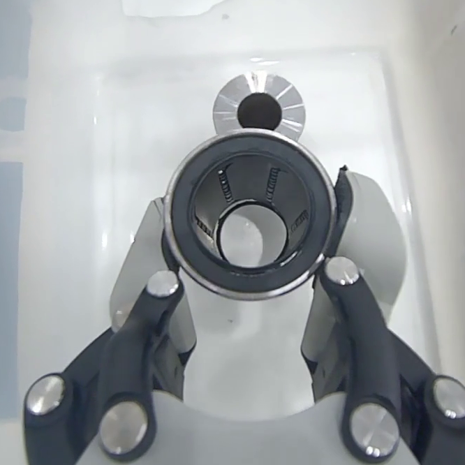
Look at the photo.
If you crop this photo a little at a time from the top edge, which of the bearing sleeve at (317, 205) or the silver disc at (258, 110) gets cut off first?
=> the silver disc
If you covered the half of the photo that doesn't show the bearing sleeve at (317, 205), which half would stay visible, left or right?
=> right
